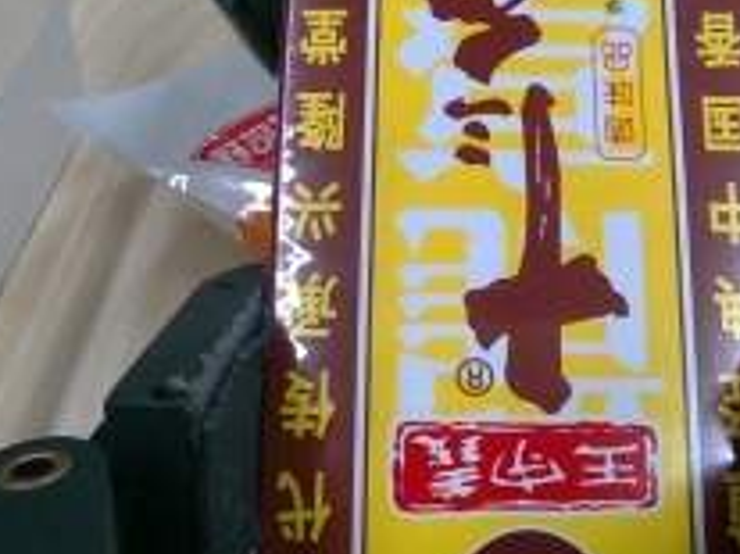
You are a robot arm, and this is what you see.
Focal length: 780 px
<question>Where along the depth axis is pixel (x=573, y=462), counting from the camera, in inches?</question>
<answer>Pixel (x=573, y=462) sits about 2.9 in away.</answer>
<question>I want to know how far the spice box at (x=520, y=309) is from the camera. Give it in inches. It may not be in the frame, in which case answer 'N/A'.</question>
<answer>The spice box at (x=520, y=309) sits about 3.0 in away.</answer>
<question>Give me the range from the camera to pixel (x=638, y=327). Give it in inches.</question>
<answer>That's 3.0 in.</answer>
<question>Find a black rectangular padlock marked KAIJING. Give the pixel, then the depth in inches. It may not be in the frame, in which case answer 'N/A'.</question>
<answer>N/A</answer>
